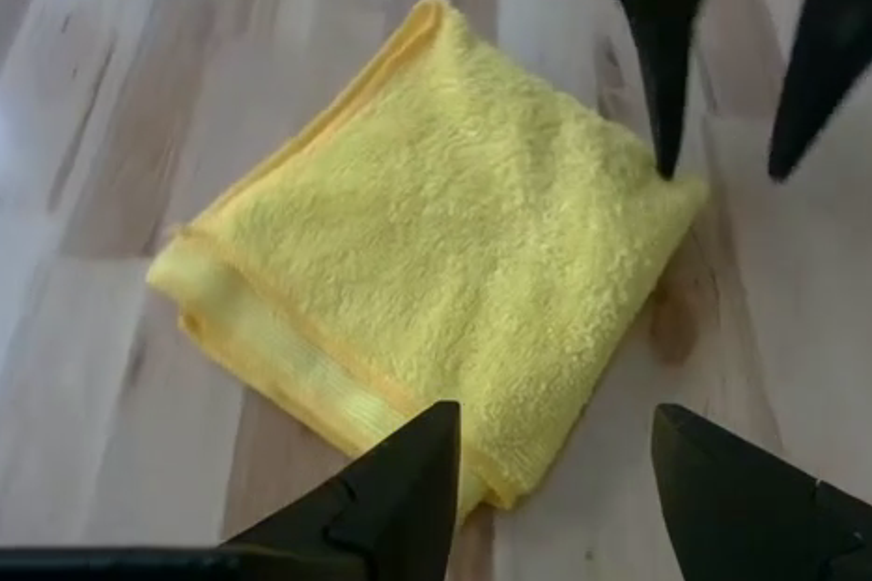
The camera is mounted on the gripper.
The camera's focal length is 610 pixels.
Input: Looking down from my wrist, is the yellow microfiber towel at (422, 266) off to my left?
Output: Yes
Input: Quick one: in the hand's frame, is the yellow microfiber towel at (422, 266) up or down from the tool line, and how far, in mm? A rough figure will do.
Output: up 2
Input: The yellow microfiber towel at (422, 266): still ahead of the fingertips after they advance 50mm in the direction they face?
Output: Yes
